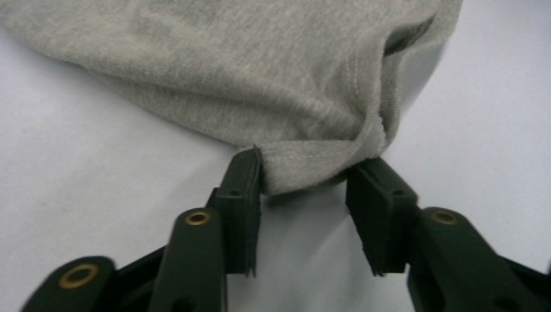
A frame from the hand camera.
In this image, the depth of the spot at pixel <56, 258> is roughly 10 cm.
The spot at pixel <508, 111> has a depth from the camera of 13 cm.
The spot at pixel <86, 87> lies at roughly 12 cm from the camera.
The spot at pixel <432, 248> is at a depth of 6 cm.
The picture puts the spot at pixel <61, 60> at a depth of 12 cm.
